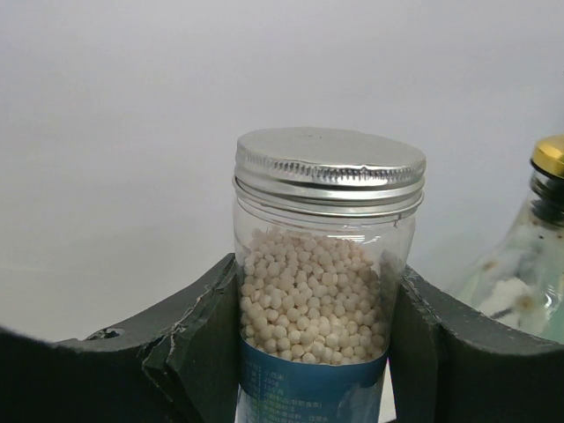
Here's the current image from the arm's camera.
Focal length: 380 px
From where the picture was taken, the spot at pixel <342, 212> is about 0.093 m away.
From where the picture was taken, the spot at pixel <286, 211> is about 0.095 m away.
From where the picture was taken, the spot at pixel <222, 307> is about 0.103 m away.
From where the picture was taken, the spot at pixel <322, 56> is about 0.361 m away.
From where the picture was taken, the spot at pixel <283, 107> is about 0.369 m away.
